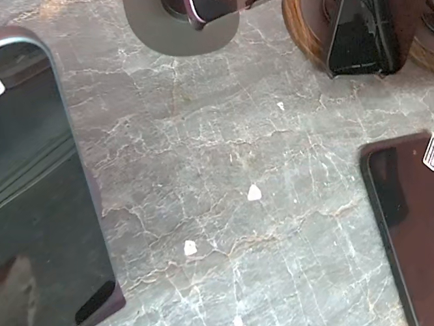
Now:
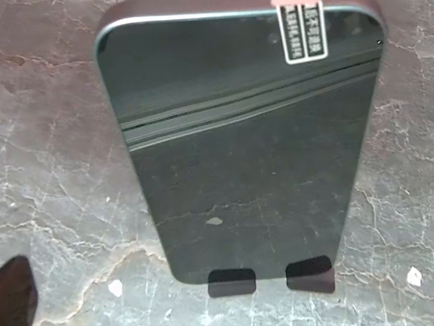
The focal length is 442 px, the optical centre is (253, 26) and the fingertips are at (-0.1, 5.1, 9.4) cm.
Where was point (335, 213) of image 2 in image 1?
[101, 246]
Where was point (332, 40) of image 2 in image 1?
[0, 73]
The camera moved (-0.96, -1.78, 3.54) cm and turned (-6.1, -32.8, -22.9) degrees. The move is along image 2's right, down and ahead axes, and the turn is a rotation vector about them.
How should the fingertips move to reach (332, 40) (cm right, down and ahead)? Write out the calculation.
Match in image 1: (0, 73)
Lens distortion: small
Corrected for the turn = (0, 73) rotated by (6.1, 32.8, 22.9) degrees = (281, -19)
Parallax in y = -19 - 40 = -59 px
Pixels from centre = -19 - 26 = -45 px
Depth = (focal length * move down - pixels from centre * move ahead) / parallax = (442 * (-1.78) - (-45) * 3.54) / (-59) = (-786.76 - (-159.3)) / (-59) = -627.46 / (-59) = 10.6 cm
Right of the camera = (x - centre x) * depth / focal length = (332 - 253) * 10.6 / 442 = 1.9 cm
Down from the camera = (y - centre y) * depth / focal length = (40 - 26) * 10.6 / 442 = 0.3 cm
Offset = (right, down, depth) - fingertips = (1.9, 0.3, 10.6) - (-0.1, 5.1, 9.4) = (2.0, -4.8, 1.2) cm
Between the fingers? no
